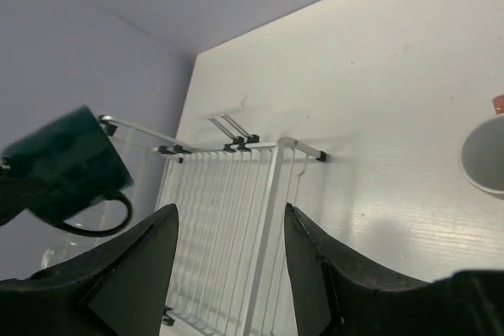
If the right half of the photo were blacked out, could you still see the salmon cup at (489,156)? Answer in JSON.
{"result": "no"}
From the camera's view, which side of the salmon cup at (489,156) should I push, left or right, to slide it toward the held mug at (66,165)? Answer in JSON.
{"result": "right"}
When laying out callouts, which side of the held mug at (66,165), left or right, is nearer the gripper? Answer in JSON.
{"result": "right"}
